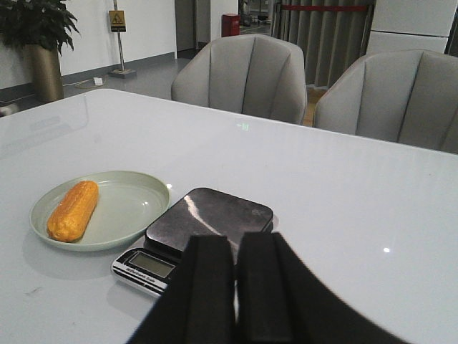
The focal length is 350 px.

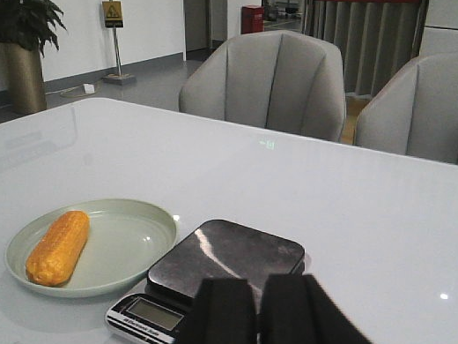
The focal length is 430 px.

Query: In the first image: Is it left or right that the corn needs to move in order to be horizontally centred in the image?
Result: Right.
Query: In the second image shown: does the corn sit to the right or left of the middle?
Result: Left.
